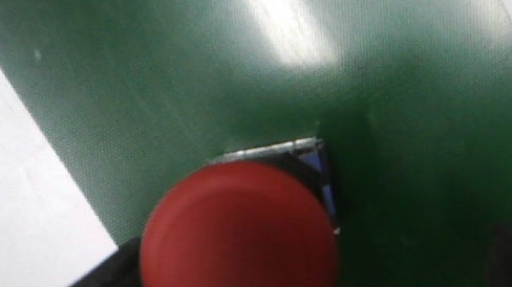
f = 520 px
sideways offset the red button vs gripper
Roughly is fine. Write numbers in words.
Left by fifteen millimetres
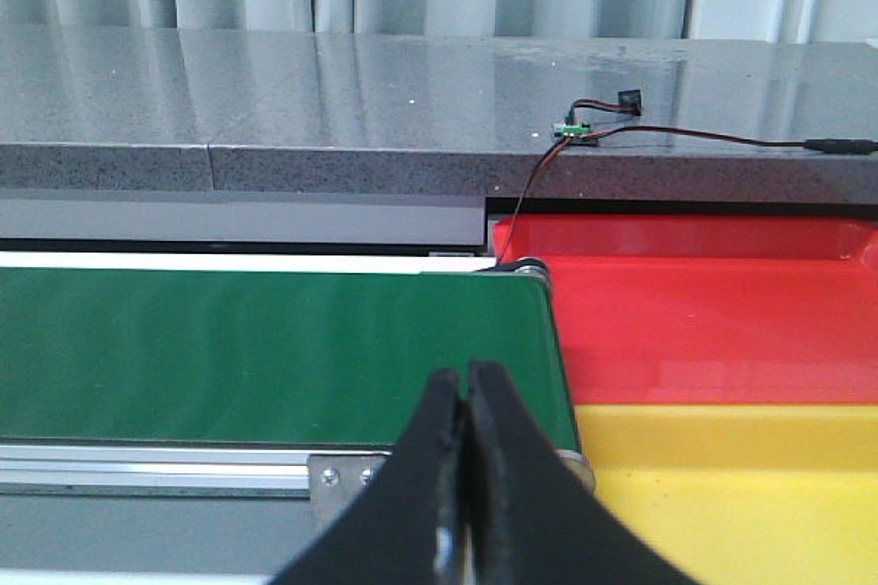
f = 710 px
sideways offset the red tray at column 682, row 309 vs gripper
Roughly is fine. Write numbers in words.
Right by one hundred fifty-nine millimetres
